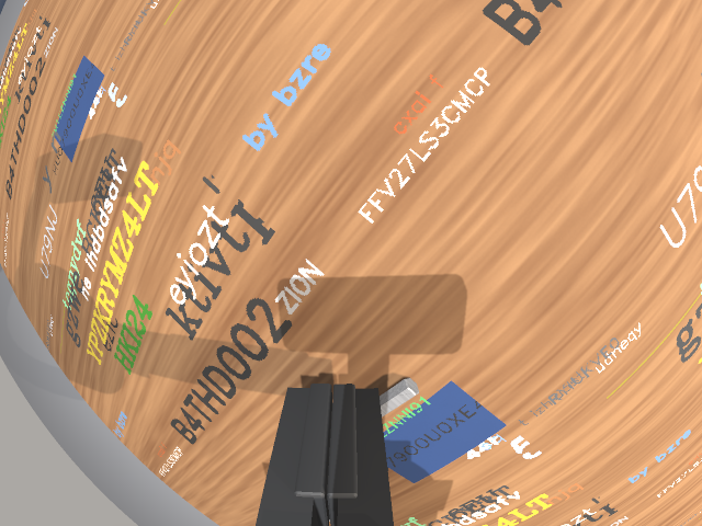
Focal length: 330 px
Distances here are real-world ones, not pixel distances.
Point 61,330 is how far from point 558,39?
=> 320 millimetres
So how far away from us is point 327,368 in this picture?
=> 120 millimetres
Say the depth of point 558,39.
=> 73 millimetres
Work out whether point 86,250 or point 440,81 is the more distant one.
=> point 86,250
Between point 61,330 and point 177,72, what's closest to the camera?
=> point 177,72
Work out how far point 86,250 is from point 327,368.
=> 148 millimetres
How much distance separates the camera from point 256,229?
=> 113 millimetres
